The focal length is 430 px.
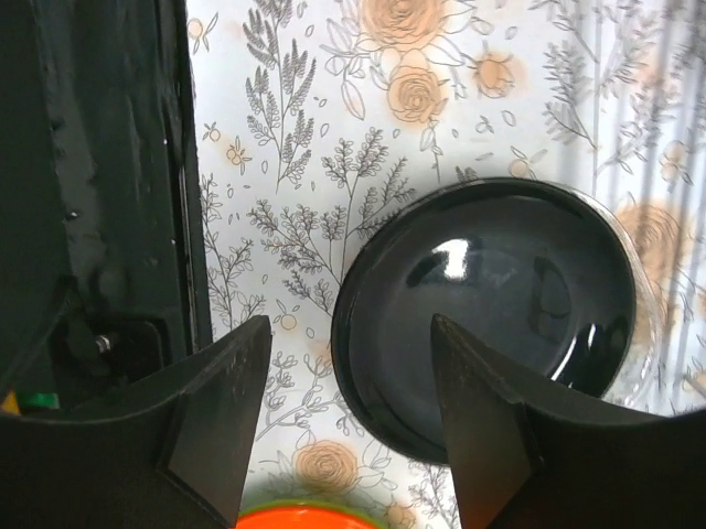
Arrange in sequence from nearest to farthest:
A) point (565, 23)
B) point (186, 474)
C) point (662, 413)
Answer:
point (186, 474)
point (565, 23)
point (662, 413)

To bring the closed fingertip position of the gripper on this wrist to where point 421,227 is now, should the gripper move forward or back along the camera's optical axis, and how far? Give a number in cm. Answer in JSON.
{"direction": "forward", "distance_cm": 4.6}

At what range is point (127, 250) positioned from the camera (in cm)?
24.4

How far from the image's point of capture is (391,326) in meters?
0.215

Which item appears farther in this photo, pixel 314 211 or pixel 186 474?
pixel 314 211

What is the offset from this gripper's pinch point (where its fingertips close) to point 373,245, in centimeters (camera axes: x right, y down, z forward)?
(1.0, -3.0, 4.1)

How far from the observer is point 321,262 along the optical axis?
0.780ft

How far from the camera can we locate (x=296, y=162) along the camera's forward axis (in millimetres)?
227

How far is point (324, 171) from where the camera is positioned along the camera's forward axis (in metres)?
0.227

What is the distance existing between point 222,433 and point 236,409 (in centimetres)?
1.2

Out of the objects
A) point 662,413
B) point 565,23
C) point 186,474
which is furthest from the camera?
point 662,413

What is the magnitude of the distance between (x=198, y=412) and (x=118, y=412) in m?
0.016

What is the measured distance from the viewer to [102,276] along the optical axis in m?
0.248

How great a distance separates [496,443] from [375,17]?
0.667 ft

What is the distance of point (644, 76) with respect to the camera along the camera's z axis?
20.8 centimetres

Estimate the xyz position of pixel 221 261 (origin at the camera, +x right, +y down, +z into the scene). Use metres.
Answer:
(-0.074, -0.004, 0.241)

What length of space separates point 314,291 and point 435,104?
11.7 centimetres

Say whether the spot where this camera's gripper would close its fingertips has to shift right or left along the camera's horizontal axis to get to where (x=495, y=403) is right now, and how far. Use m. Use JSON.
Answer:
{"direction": "right", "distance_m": 0.028}

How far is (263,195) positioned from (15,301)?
0.537ft

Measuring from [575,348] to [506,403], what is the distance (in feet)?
0.552

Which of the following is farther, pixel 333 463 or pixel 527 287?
pixel 333 463

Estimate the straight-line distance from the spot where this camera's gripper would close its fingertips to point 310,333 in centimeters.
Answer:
10.2

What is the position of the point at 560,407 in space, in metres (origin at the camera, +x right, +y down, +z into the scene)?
(0.035, 0.023, 0.072)

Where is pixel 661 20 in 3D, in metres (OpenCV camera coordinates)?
(0.146, -0.118, 0.203)

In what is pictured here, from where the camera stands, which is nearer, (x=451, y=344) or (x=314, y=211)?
(x=451, y=344)

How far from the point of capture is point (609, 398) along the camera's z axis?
24.4 centimetres

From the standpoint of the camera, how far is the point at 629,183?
219mm
